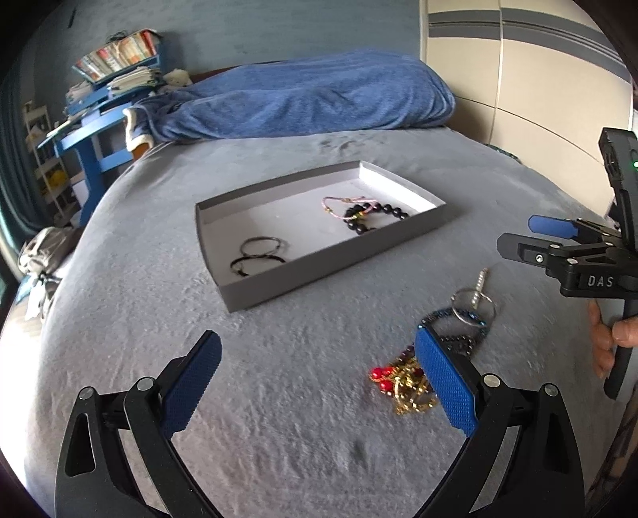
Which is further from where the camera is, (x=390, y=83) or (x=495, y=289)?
(x=390, y=83)

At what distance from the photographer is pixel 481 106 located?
108.5 centimetres

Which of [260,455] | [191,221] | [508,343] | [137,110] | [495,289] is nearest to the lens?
[260,455]

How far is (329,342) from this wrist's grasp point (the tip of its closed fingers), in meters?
0.067

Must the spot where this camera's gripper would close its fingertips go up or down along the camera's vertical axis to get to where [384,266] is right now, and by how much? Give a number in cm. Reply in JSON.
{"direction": "up", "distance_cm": 3.2}

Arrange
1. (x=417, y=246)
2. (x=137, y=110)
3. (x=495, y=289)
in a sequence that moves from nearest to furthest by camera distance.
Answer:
(x=495, y=289), (x=417, y=246), (x=137, y=110)

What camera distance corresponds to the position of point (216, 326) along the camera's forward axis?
20.2 centimetres

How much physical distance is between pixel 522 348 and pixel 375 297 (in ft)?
0.528

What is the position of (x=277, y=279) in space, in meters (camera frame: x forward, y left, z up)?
(0.210, 0.036, -0.014)

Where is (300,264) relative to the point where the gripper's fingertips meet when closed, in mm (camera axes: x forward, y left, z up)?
(82, 16, 34)

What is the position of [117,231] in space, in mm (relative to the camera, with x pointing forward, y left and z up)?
(320, 355, 56)

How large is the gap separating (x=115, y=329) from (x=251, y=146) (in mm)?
623

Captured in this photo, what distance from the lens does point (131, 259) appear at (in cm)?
26.8

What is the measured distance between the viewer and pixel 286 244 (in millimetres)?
286

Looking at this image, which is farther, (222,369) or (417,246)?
(417,246)

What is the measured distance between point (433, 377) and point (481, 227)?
31.7 centimetres

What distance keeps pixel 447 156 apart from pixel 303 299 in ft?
2.037

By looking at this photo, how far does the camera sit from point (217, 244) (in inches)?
11.42

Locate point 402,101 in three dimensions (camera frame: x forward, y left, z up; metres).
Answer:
(0.779, -0.328, 0.645)

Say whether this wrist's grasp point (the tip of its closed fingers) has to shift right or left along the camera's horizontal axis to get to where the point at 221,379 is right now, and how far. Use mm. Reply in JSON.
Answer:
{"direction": "left", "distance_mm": 75}

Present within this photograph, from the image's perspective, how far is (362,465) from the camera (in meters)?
0.116

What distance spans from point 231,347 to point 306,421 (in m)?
0.086

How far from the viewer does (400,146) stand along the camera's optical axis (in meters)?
0.622

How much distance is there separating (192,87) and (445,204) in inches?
49.50

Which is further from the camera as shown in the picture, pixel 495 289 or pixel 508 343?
pixel 495 289

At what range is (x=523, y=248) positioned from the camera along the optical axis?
0.124 m

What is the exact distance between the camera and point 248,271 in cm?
25.0
